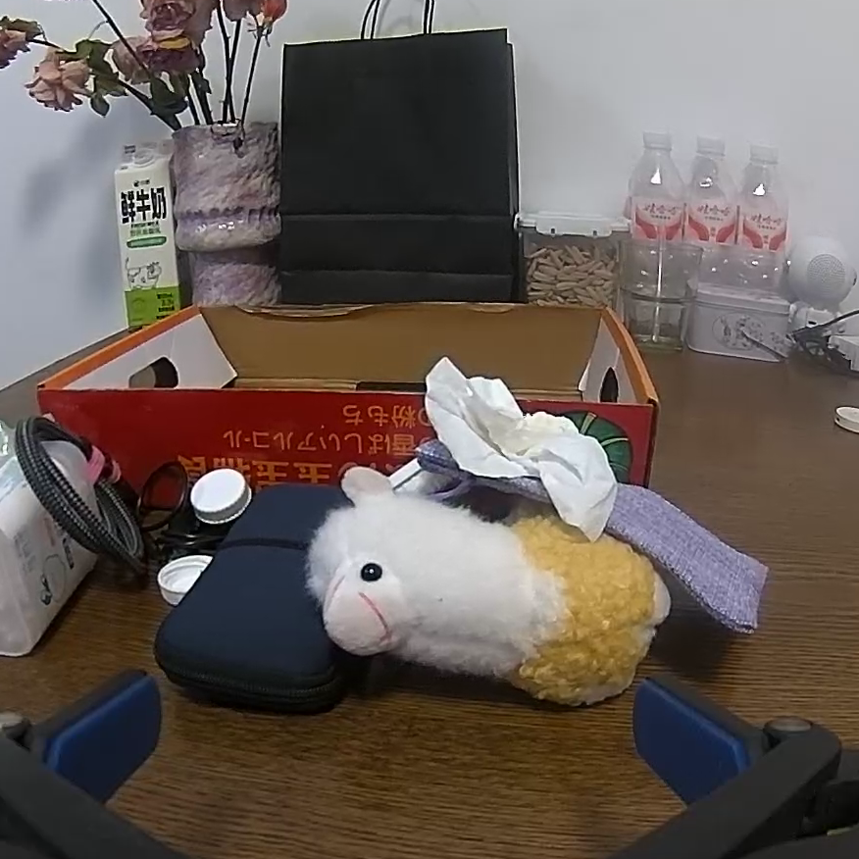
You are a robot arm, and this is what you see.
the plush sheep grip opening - 0.050 metres
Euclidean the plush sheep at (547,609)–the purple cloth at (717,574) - 0.069 metres
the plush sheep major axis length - 0.119 metres
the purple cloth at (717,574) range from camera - 0.240 metres
